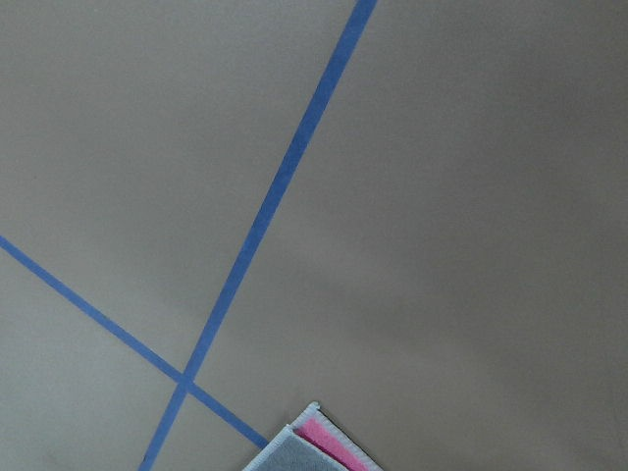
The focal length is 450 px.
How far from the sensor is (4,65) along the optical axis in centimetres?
34.4

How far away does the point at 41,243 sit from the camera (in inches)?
14.52

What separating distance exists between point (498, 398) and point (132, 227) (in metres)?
0.27

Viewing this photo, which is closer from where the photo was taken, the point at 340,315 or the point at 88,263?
the point at 340,315

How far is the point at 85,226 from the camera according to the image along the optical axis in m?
0.35

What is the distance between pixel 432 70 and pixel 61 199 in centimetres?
28.9

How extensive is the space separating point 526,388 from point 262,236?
18.0cm

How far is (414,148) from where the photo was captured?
250 millimetres

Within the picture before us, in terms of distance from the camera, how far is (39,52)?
12.95 inches

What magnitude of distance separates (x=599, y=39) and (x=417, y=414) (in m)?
0.23

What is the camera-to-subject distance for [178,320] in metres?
0.33

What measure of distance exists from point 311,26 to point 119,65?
0.460ft

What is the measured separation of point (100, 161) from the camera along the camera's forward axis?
0.33 meters

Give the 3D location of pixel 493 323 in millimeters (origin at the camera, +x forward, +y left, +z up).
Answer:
(255, -101, -50)

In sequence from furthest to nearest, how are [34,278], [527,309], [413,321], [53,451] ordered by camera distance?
[53,451] > [34,278] > [413,321] > [527,309]

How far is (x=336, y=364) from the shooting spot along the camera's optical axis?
0.29 m

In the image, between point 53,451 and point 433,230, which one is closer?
point 433,230

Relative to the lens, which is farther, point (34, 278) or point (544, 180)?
point (34, 278)

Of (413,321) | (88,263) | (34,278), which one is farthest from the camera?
(34,278)

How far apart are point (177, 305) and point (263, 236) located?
9.2cm

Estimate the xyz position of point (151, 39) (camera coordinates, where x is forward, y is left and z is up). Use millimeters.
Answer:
(294, 106, 126)

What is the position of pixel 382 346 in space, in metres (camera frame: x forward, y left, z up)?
(0.281, -0.042, -0.070)

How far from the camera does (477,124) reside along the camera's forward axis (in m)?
0.24
